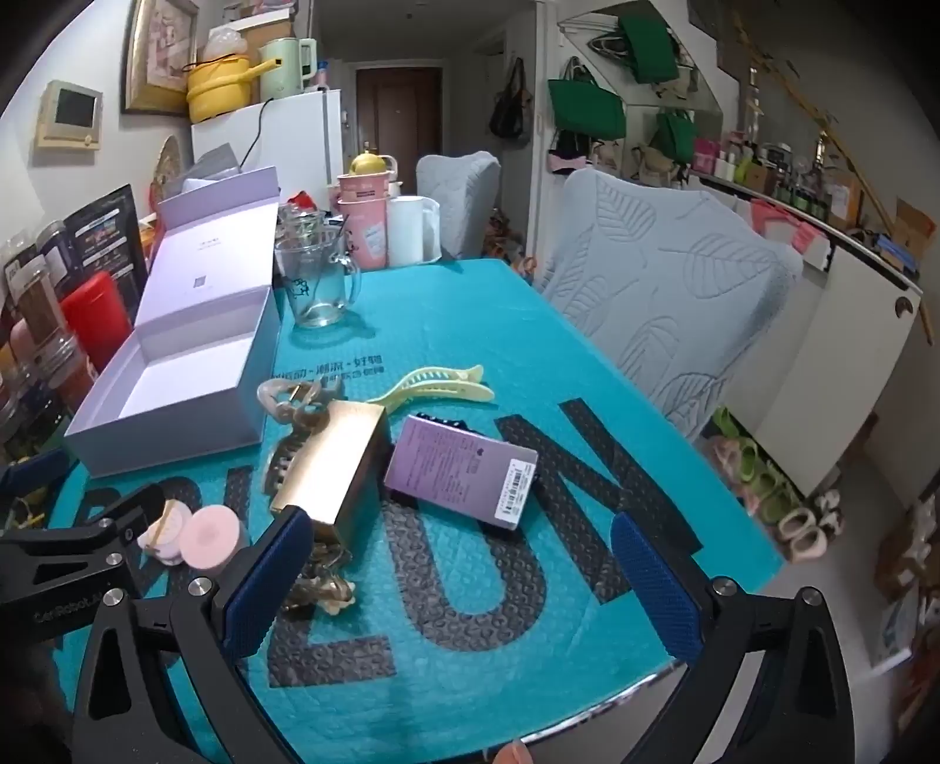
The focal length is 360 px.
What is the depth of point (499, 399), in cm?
31.3
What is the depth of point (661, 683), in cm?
12.6
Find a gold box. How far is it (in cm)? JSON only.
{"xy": [328, 476], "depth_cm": 20.2}
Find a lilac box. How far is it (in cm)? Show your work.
Location: (468, 473)
Edge pixels: (394, 450), (528, 492)
Size in the image = √((528 − 394)² + (492 − 450)²) = 140 px
Real size ≈ 9.0 cm
Distance from the camera = focal length × real size ÷ size in the image = 360 × 9.0 ÷ 140 = 23.1 cm
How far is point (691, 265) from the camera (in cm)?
33.4
